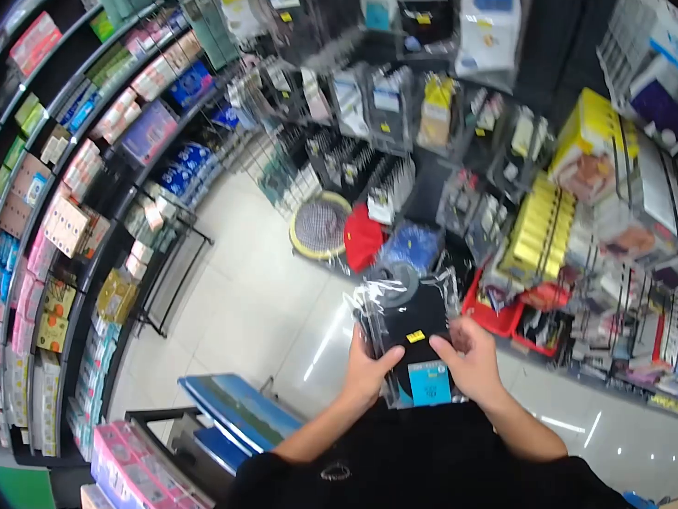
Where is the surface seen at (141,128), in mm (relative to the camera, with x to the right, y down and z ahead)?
(-1345, -824, 1414)

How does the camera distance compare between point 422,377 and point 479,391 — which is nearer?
point 479,391

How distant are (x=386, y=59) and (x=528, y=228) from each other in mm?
551

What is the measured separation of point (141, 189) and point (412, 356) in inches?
92.78

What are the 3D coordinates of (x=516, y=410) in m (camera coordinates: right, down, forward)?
(0.237, 0.217, 0.290)

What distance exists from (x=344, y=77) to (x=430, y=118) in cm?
24.2

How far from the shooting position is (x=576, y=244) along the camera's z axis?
549mm

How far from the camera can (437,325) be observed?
34.3 centimetres

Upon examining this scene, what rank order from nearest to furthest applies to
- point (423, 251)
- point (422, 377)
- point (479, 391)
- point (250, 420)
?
point (479, 391)
point (422, 377)
point (250, 420)
point (423, 251)

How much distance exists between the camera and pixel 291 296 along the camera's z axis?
170.0 centimetres

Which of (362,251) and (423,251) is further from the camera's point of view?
(362,251)

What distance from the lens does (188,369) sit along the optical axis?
1.56 meters

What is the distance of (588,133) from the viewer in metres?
0.32

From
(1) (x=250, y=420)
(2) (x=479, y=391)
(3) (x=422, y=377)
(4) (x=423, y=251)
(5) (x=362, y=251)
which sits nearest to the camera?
(2) (x=479, y=391)

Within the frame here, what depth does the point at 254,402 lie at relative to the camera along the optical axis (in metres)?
1.11

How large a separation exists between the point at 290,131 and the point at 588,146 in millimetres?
994

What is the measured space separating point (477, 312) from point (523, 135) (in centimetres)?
93.9

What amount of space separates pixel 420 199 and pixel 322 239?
0.54 m

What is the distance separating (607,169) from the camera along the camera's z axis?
32.9 centimetres

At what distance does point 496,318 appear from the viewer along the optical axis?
1.18m

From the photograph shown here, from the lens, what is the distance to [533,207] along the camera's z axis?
595mm

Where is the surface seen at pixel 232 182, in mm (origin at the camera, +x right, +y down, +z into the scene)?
(-858, -570, 2122)

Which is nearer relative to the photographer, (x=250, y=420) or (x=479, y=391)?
(x=479, y=391)
